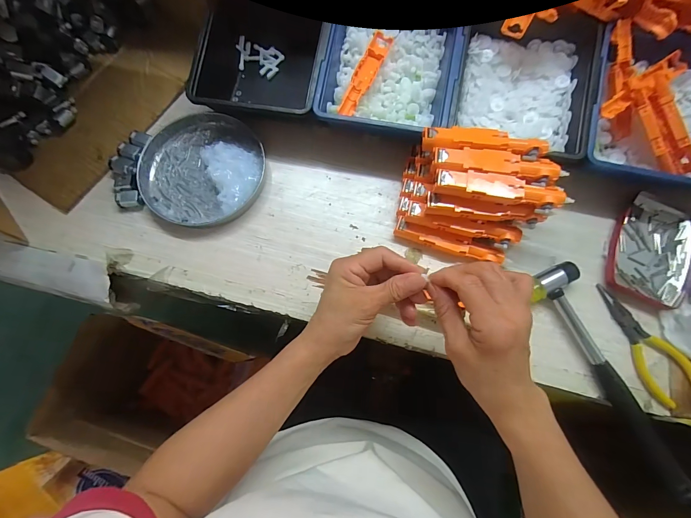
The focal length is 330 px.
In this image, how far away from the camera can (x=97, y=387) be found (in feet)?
2.352

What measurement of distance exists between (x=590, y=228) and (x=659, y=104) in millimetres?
139

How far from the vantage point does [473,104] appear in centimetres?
37.6

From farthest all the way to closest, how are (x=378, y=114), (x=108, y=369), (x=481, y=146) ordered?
1. (x=108, y=369)
2. (x=378, y=114)
3. (x=481, y=146)

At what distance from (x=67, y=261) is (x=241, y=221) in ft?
0.652

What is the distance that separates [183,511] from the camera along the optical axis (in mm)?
251

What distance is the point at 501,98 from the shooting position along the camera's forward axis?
377mm

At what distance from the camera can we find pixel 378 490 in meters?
0.289

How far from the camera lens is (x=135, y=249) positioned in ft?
1.231

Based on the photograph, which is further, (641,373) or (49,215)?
(49,215)

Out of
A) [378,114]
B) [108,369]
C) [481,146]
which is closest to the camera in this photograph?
[481,146]

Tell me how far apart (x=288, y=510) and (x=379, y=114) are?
37.8 cm

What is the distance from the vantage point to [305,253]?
372 mm

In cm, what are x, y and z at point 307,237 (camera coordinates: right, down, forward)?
(-4.4, -2.5, 37.7)

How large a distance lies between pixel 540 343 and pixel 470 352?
16.8 centimetres

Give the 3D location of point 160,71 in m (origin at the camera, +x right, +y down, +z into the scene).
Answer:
(-0.244, -0.248, 0.429)

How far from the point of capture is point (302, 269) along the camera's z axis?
367 millimetres

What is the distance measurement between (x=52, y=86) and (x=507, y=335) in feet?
1.892

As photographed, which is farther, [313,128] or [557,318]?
[313,128]

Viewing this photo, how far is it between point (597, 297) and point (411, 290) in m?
0.238

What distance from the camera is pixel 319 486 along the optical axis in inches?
10.93

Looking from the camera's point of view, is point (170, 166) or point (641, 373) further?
point (170, 166)

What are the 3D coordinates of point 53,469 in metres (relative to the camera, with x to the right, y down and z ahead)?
(-0.635, 0.459, 0.708)
